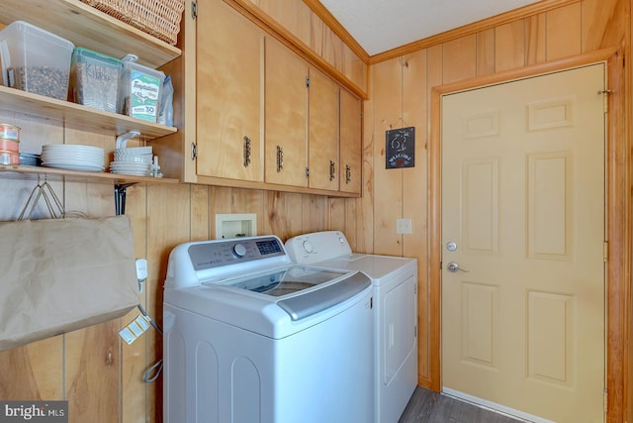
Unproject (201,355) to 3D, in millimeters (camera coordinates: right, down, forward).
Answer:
(-433, 539, 1095)

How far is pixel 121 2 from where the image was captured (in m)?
0.90

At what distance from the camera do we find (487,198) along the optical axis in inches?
76.6

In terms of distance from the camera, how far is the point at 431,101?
2109mm

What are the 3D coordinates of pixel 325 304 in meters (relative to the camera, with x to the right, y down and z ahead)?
(0.03, 0.34, 1.07)

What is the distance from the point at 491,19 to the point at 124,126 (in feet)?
7.17

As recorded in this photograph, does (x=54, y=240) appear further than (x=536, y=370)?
No

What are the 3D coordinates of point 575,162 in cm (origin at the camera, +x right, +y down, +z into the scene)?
(150, -28, 169)

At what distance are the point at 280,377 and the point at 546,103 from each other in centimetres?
210

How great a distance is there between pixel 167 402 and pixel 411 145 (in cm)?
210

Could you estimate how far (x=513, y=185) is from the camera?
186 centimetres

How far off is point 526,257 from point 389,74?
1613mm

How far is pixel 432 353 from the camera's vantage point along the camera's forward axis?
83.2 inches

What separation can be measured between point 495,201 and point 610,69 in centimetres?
90

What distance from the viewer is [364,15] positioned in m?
1.80

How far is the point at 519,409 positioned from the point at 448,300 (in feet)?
2.44

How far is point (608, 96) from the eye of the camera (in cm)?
161

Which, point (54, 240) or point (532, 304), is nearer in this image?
point (54, 240)

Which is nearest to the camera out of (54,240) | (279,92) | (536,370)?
(54,240)

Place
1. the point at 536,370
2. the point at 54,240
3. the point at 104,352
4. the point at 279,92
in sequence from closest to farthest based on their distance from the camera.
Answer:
the point at 54,240 → the point at 104,352 → the point at 279,92 → the point at 536,370

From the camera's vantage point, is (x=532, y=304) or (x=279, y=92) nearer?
(x=279, y=92)

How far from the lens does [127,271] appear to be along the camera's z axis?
39.4 inches

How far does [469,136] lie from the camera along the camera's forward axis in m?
2.00
